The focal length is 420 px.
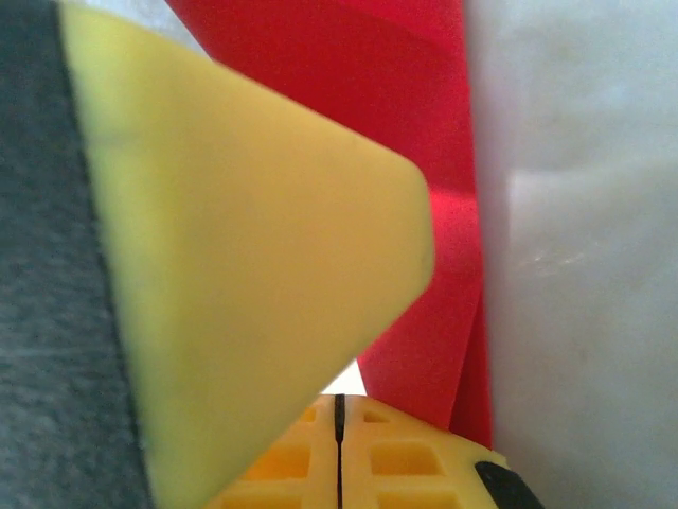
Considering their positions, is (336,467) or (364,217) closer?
(364,217)

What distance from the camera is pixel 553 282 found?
65 millimetres

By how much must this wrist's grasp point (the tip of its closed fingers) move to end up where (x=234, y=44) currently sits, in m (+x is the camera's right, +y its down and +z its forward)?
(-0.025, -0.086, 0.004)

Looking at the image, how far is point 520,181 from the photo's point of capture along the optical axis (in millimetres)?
65

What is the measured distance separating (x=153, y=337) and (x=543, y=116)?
6.0 cm

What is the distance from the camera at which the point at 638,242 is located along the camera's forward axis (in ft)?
0.18

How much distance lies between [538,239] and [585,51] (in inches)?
1.05

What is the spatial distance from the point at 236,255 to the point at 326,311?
0.033ft

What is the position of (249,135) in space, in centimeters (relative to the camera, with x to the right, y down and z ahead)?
(-0.7, -0.9, 3.1)

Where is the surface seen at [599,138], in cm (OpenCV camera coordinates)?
(3.6, -1.7, 5.6)

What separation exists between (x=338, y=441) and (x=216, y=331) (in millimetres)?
49

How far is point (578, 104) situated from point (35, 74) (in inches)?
2.44

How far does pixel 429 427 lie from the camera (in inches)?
2.90

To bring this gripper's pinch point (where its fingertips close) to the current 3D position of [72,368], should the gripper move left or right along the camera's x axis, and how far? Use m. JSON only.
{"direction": "left", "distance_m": 0.018}

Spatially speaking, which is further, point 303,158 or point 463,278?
point 463,278

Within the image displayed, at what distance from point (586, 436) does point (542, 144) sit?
4.6 centimetres

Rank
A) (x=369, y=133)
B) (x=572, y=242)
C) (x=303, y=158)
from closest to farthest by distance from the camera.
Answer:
(x=303, y=158) → (x=572, y=242) → (x=369, y=133)

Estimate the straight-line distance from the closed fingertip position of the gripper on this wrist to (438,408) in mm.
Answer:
25

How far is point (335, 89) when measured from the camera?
8.6cm

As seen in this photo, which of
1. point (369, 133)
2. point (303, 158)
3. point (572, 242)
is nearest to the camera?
point (303, 158)

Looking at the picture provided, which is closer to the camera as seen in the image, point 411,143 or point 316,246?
point 316,246

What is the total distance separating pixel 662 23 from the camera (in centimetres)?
4.9

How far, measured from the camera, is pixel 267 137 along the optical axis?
0.106 feet

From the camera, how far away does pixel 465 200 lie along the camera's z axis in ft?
0.23

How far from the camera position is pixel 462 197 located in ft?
0.24

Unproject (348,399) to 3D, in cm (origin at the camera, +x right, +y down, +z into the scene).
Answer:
(0.2, 2.9, 8.6)
